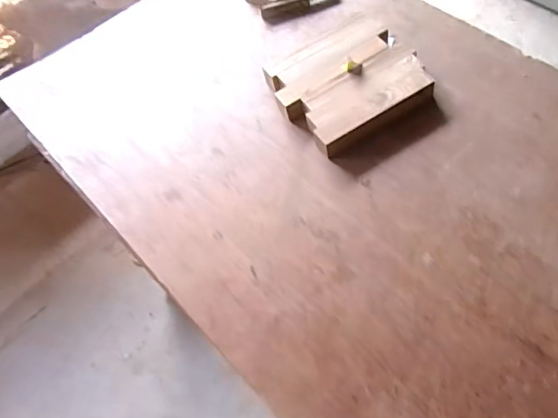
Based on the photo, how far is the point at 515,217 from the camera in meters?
0.759

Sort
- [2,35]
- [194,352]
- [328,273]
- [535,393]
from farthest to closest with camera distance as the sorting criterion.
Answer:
1. [2,35]
2. [194,352]
3. [328,273]
4. [535,393]

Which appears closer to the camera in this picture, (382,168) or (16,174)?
(382,168)

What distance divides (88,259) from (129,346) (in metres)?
0.380

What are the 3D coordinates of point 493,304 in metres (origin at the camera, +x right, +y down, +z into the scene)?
(0.328, 0.146, 0.688)

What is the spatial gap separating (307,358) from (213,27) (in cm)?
79.5

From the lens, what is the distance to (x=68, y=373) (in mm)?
1517

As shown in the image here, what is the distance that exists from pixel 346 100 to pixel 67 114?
22.82 inches

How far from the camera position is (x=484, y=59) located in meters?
0.921

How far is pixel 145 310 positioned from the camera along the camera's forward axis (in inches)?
61.83

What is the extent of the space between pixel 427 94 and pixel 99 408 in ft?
4.159

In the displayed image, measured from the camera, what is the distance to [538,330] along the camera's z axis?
25.77 inches

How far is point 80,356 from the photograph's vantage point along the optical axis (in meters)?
1.538

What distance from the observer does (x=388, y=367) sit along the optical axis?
2.185ft

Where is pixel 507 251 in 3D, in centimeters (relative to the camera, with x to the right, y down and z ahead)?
(36.8, 6.8, 72.4)

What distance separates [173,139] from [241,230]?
0.891 ft

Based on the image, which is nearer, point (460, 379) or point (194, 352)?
point (460, 379)

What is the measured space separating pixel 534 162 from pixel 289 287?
48.3cm

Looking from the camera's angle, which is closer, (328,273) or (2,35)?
(328,273)

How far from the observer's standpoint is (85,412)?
1439mm

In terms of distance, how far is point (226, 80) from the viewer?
1.048 metres

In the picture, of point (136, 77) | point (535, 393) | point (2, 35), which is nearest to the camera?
point (535, 393)

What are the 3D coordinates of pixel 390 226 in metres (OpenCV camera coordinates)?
(0.191, 0.029, 0.788)
